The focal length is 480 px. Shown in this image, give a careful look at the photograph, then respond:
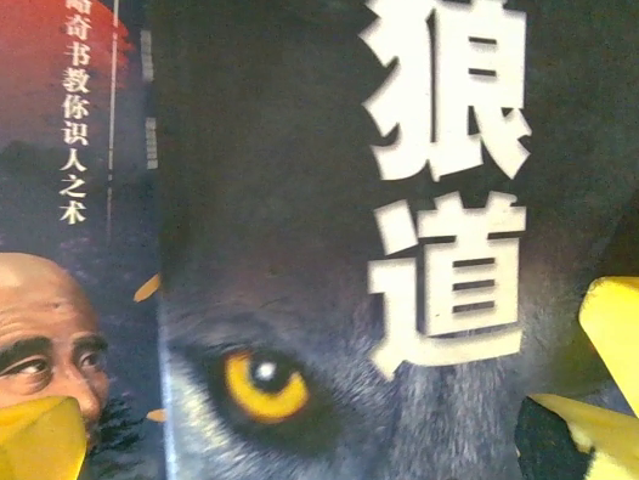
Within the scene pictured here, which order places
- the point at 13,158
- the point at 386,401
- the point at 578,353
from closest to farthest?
1. the point at 13,158
2. the point at 386,401
3. the point at 578,353

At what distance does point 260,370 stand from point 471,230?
64 millimetres

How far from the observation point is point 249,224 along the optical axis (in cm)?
10.4

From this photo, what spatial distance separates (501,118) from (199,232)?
8.2 centimetres

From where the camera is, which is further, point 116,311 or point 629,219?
point 629,219

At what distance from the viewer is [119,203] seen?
0.347ft

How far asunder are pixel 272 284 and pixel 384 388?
0.128 feet

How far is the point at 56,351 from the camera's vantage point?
103mm

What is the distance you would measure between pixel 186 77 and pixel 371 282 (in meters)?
0.063

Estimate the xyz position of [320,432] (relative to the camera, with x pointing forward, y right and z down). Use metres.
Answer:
(0.112, 0.000, 0.045)

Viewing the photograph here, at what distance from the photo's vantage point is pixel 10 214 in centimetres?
9.8

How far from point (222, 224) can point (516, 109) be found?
8.2cm

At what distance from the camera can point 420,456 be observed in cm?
12.4

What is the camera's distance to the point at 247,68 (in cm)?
10.3

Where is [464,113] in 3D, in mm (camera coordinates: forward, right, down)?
(122, 36, -31)

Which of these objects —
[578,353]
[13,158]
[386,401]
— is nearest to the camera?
[13,158]

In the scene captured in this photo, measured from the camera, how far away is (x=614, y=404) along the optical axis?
0.489 feet

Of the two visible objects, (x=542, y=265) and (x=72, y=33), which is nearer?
(x=72, y=33)

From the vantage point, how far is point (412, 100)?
4.57 inches

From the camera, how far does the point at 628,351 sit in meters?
0.127

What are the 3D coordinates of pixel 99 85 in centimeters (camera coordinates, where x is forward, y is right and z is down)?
(10.3, -4.9, -3.4)

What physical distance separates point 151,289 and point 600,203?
127 mm
